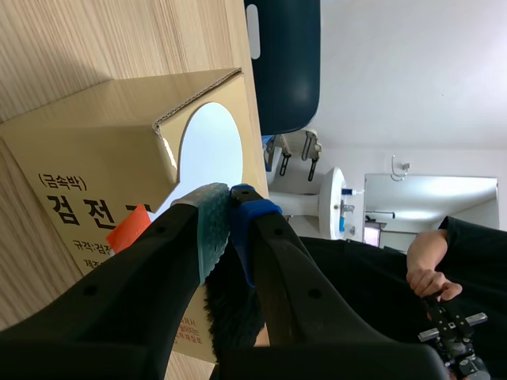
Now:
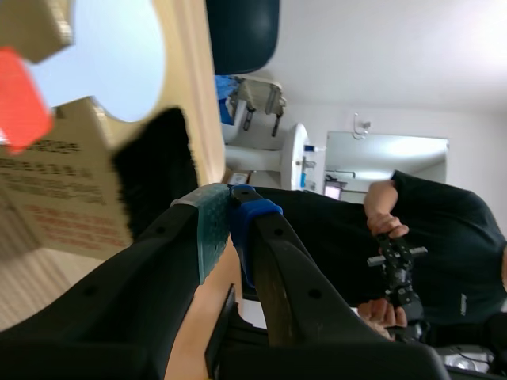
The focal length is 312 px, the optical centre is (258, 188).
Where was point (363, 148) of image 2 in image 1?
[402, 189]
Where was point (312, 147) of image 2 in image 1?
[350, 190]
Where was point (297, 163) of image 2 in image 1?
[335, 207]
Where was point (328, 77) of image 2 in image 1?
[363, 122]
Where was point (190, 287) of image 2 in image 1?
on the gripper
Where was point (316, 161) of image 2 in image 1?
[354, 204]
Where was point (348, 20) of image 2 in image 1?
[381, 69]
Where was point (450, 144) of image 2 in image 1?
[499, 183]
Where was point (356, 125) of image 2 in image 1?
[394, 167]
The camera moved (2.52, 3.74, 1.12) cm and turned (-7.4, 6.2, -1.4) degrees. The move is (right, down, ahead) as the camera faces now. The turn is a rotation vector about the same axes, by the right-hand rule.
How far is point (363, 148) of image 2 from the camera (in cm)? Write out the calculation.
In image 1: (402, 189)
Lens distortion: small
With the camera's turn undone = (402, 189) rotated by (7.4, -6.2, 1.4) degrees = (364, 152)
Shift in y = 152 - 148 = 4 px, too small to triangulate
Depth ~ 245.1 cm
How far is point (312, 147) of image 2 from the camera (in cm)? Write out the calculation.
In image 1: (350, 190)
Lens distortion: small
With the camera's turn undone = (350, 190) rotated by (7.4, -6.2, 1.4) degrees = (315, 152)
Shift in y = 152 - 147 = 5 px, too small to triangulate
Depth ~ 227.0 cm
